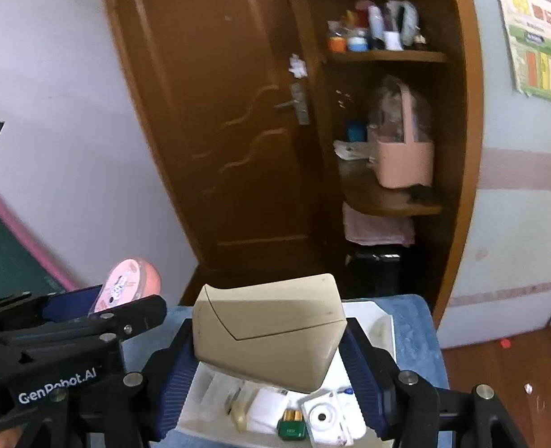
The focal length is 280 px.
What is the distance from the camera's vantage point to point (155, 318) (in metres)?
0.14

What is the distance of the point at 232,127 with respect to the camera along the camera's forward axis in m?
1.22

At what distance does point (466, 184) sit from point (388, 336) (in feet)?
1.40

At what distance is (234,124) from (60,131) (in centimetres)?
75.5

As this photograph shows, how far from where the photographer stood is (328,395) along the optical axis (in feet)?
1.09

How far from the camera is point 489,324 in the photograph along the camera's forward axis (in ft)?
2.74

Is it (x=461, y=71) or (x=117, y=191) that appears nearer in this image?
(x=461, y=71)

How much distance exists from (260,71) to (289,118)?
24.4cm

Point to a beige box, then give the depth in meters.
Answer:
[268, 334], 0.090 meters

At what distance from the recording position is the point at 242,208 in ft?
4.76

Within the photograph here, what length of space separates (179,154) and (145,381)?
54.89 inches

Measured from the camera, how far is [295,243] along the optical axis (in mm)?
1525

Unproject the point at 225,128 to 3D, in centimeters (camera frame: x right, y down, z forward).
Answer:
(-23.0, -44.5, 122.0)

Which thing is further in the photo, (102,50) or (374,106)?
(102,50)

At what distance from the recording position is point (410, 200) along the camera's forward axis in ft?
2.36

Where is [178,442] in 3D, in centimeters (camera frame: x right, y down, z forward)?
(-15.9, 35.1, 32.7)

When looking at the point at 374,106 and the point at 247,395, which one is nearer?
the point at 247,395

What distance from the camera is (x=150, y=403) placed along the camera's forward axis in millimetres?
59

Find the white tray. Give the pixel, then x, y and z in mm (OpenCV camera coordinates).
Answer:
(384, 330), at (178, 168, 399)
